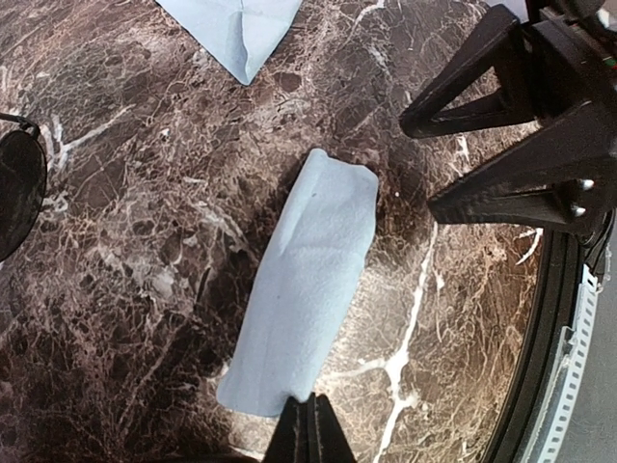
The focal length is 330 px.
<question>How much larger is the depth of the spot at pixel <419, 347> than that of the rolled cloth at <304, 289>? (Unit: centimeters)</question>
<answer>roughly 6.5 cm</answer>
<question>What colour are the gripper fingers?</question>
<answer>Black.</answer>
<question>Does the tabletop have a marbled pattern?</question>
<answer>Yes, it does.</answer>
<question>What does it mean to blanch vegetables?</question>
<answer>Boil briefly, then cool in ice water.</answer>
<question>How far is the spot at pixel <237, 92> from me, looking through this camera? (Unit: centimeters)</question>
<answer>roughly 17.6 cm</answer>
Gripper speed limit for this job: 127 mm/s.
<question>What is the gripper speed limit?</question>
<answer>The gripper speed limit is 127 mm/s.</answer>
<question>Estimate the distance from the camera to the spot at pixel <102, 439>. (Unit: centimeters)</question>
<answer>roughly 12.2 cm</answer>
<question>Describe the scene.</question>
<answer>A brown marbled surface with white veins holds a pale blue folded cloth near the middle, with part of another pale piece at the top. Black gripper fingers reach in from the right, and a dark rounded object is partly visible at the left edge. The surface has a dark curved rim on the right, with a grey area beyond it.</answer>
